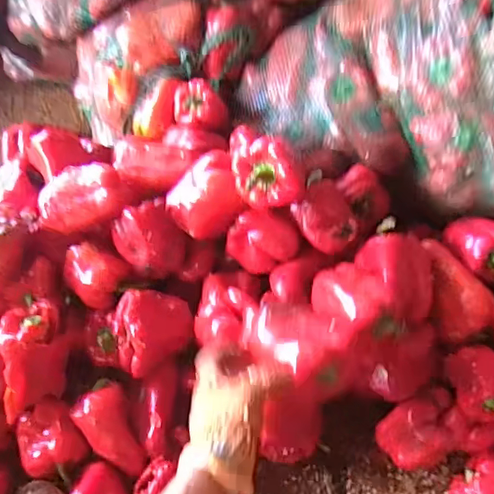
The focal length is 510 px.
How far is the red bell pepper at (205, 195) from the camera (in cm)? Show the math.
Edges: (229, 155), (173, 218)
Real size ≈ 10.6 cm
Apparent size = sqrt((229 - 173)^2 + (218 - 155)^2) = 84 px
Depth = focal length * real size / apparent size = 510 * 10.6 / 84 = 64.4 cm
